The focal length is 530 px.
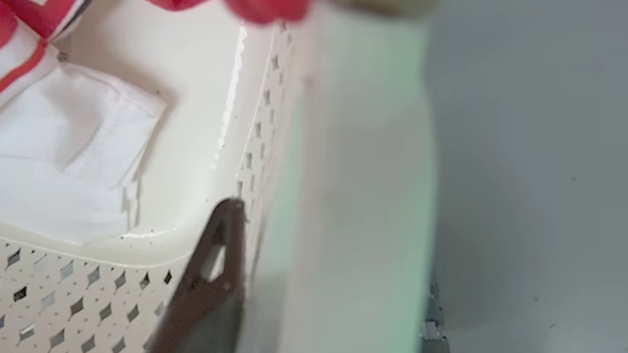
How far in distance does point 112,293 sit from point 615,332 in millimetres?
528

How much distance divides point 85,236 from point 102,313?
0.04m

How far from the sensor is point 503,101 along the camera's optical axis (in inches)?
18.34

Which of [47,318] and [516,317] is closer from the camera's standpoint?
[47,318]

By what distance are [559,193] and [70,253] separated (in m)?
0.42

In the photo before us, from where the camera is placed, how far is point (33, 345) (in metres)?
0.22

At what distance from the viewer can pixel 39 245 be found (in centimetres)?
25.3

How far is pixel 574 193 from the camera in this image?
19.64 inches

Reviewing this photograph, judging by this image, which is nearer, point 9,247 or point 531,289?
point 9,247

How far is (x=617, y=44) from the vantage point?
1.438ft

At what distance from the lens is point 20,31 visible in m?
0.17

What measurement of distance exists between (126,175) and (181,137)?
3.1cm

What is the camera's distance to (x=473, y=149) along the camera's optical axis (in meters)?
0.49

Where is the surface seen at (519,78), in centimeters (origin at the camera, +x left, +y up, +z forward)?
(-16.8, 8.1, 45.6)

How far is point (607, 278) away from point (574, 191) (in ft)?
0.35

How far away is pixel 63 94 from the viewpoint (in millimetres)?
207

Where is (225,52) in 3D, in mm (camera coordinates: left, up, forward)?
(39, 54, 227)

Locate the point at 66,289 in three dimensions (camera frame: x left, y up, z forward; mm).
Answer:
(119, -54, 240)

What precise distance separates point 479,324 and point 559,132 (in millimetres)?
223

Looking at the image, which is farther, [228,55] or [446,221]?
[446,221]

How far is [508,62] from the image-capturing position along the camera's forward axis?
451 mm
